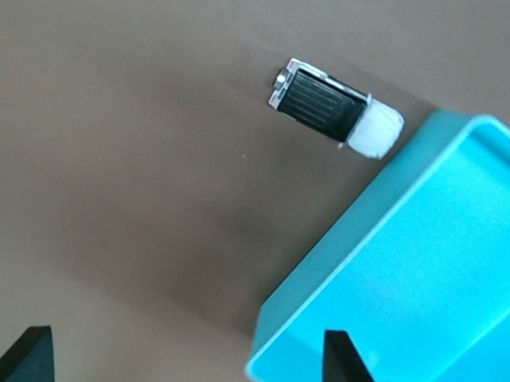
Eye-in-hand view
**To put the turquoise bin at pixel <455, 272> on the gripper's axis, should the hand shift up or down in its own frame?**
down

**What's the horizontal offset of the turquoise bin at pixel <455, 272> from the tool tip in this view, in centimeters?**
right: 26.1 cm

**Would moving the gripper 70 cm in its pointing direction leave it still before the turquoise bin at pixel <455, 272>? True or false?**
false

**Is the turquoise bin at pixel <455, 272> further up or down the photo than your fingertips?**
up

